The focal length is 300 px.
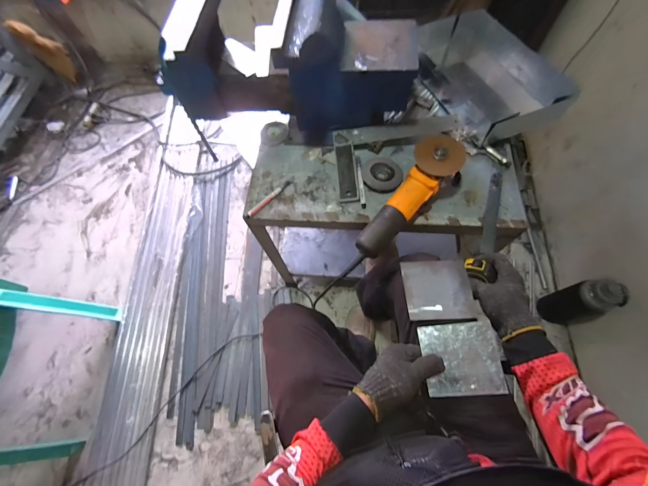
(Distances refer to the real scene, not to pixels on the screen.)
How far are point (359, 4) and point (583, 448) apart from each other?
1778 mm

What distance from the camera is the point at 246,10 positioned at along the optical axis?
4.599 ft

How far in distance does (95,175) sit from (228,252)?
81.7 centimetres

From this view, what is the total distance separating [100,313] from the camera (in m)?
1.10

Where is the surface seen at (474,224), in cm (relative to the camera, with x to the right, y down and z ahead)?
(31.6, -3.9, 62.5)

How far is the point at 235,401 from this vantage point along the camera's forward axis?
3.287ft

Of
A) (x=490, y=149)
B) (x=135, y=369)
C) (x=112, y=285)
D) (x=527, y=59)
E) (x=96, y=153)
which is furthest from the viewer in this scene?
(x=96, y=153)

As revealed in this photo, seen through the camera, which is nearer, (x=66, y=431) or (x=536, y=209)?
(x=66, y=431)

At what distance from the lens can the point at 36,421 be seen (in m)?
1.01

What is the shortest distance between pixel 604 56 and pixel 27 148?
257.2cm

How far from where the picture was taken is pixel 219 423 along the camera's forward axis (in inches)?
38.67

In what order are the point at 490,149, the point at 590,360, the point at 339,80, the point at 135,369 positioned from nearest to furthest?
1. the point at 339,80
2. the point at 490,149
3. the point at 590,360
4. the point at 135,369

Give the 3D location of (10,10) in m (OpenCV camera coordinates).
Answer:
(-1.569, -1.162, 1.489)

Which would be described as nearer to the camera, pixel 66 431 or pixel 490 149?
pixel 490 149

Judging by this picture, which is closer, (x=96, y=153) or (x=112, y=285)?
(x=112, y=285)

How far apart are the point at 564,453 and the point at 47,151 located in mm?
2177

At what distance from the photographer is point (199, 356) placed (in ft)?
3.50

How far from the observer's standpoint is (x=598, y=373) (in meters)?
0.90

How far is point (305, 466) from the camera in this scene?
1.227ft

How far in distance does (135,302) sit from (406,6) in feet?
5.82

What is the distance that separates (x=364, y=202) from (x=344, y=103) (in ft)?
0.75

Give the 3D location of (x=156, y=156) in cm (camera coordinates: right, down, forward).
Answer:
(-81.7, -42.4, 145.1)

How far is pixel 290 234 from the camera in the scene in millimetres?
1086
